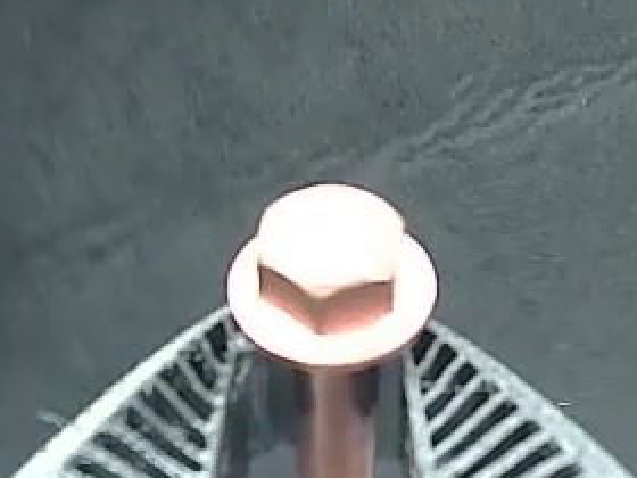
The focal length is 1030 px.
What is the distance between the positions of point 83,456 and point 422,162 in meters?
0.27

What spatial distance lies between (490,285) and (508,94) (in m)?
0.08

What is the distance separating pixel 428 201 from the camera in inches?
14.21

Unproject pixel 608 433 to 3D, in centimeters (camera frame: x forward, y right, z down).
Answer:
(35.3, 10.0, 6.7)

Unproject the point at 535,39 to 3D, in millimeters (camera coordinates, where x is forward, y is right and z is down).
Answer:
(409, 88, -81)

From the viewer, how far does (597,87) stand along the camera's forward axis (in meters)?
0.41

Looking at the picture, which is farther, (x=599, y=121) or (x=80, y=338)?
(x=599, y=121)

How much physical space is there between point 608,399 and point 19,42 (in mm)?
228

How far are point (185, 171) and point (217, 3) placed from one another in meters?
0.07

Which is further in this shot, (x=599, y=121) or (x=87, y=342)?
(x=599, y=121)

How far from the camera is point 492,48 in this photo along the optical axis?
39.8 centimetres

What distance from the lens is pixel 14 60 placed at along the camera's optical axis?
1.049ft

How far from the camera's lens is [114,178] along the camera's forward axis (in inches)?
12.55

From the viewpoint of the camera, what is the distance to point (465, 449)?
0.10 meters

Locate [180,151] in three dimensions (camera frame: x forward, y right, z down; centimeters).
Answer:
(33.0, -4.3, -2.8)

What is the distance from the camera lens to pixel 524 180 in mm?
380

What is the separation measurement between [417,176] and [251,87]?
0.215ft

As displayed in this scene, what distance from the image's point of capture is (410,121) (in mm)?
370

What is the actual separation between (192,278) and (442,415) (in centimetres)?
21.9

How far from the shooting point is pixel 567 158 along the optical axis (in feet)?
1.29
